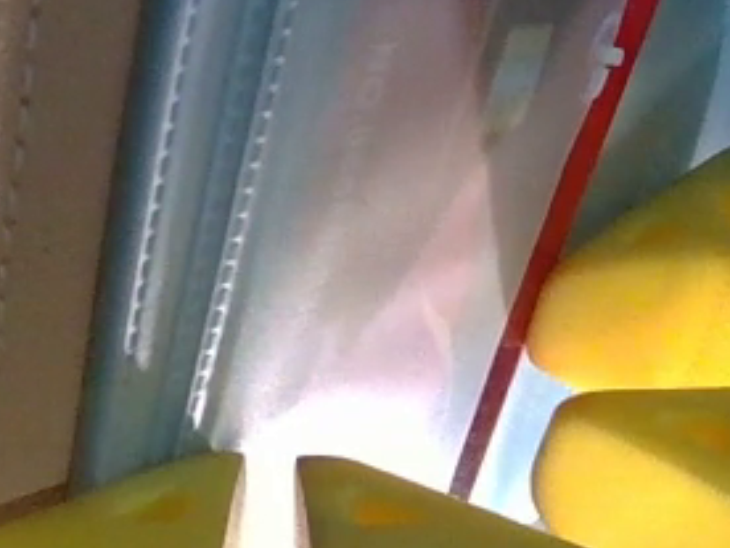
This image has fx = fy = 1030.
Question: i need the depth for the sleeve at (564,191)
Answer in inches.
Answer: 4.8 inches.

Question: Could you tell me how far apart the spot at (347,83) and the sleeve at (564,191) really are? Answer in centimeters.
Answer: 4.8 centimeters.

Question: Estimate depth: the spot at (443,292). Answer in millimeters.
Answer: 112 millimeters.

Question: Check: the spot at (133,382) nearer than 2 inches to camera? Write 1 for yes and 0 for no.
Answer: 0

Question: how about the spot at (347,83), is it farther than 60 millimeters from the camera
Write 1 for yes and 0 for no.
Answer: 1

